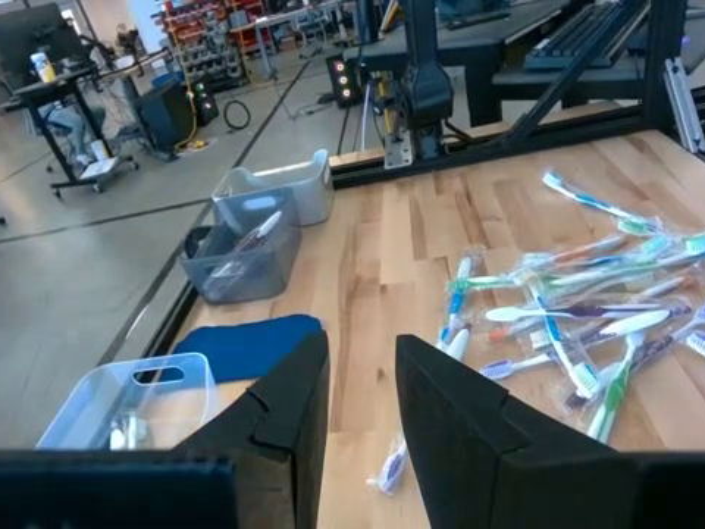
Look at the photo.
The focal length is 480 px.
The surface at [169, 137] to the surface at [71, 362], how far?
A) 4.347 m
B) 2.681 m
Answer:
B)
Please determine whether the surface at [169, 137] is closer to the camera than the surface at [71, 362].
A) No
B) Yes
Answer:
A)
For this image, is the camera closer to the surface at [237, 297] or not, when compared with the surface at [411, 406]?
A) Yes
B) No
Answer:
B)
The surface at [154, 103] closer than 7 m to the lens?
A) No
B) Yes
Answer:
B)
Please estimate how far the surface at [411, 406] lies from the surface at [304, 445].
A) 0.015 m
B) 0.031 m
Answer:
B)
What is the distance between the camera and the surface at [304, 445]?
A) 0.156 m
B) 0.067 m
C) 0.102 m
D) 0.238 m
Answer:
B)
